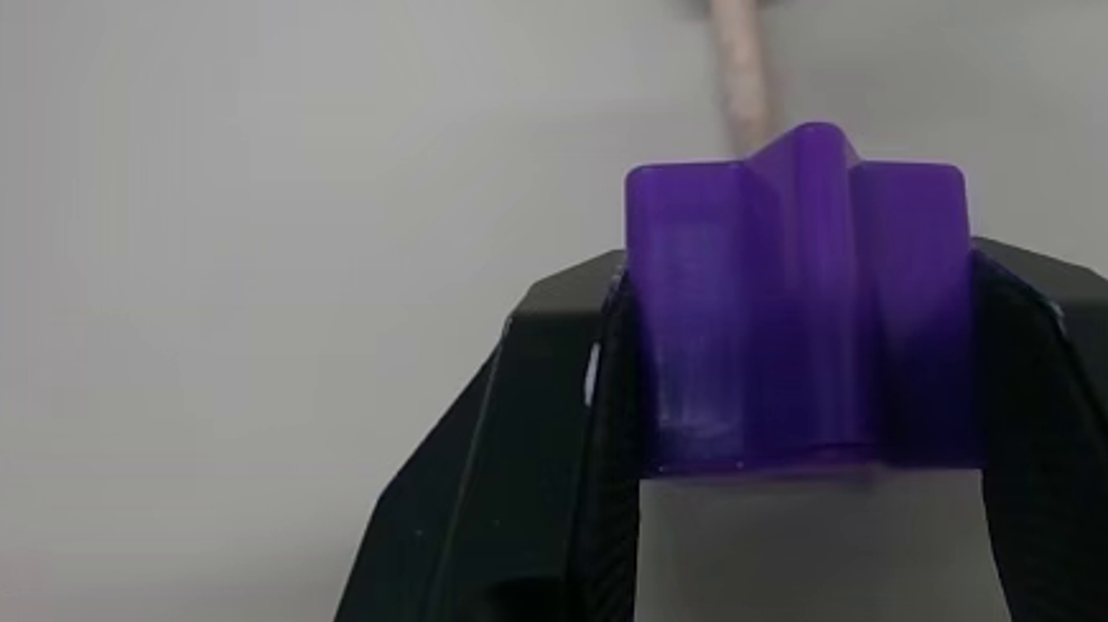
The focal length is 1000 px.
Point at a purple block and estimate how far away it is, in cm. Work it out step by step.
Pixel: (801, 279)
Edges: (791, 132), (811, 468)
Apparent span = √((811 − 791)² + (468 − 132)²) = 337 px
Physical span ≈ 2.7 cm
Distance from the camera = focal length × physical span / apparent span = 1000 × 2.7 / 337 = 8.0 cm
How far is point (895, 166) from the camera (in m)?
0.091
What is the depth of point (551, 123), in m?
0.117
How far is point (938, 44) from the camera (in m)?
0.120
